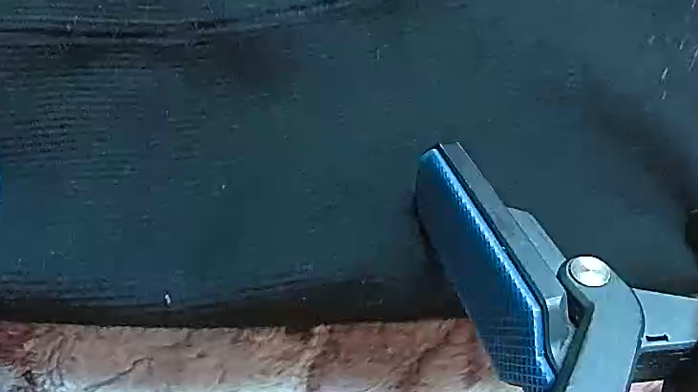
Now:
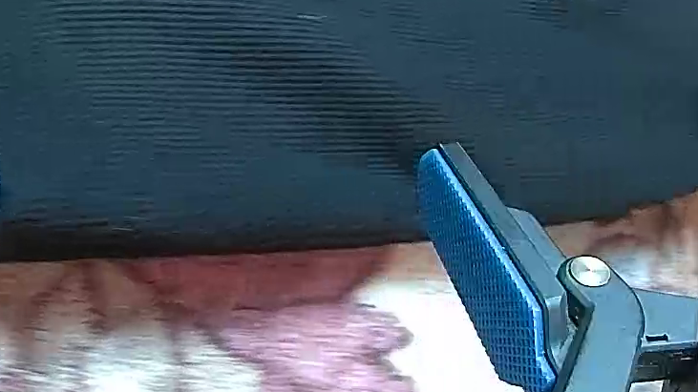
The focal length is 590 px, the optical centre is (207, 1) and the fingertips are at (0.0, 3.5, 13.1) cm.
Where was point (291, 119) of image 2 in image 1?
[643, 184]
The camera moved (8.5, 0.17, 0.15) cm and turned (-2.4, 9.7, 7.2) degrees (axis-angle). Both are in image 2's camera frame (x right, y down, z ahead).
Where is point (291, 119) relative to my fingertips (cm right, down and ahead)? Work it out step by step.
Same point in image 1: (643, 184)
Lens distortion: too large to triangulate
Estimated depth ~ 14.5 cm
Right of the camera = (x - centre x) * depth / focal length = (291 - 207) * 14.5 / 590 = 2.1 cm
Down from the camera = (y - centre y) * depth / focal length = (119 - 1) * 14.5 / 590 = 2.9 cm
Offset = (right, down, depth) - fingertips = (2.1, 2.9, 14.5) - (0.0, 3.5, 13.1) = (2.1, -0.6, 1.4) cm
Between the fingers? no
